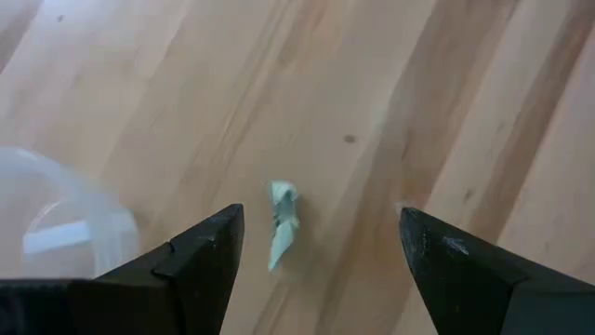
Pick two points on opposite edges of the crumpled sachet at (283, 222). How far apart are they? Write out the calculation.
True size ≈ 4.1 cm
Opposite edges: (283, 253), (284, 181)
Size in pixels = √((284 − 283)² + (253 − 181)²) = 72 px
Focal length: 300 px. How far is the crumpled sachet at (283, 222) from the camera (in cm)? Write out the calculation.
Distance from the camera = focal length × true size ÷ size in pixels = 300 × 4.1 ÷ 72 = 17.1 cm
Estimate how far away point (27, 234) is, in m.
0.177
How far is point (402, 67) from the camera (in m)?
0.179
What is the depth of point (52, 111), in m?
0.186
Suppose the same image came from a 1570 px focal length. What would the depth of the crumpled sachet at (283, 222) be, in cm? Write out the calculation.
Distance from the camera = focal length × true size ÷ size in pixels = 1570 × 4.1 ÷ 72 = 89.4 cm
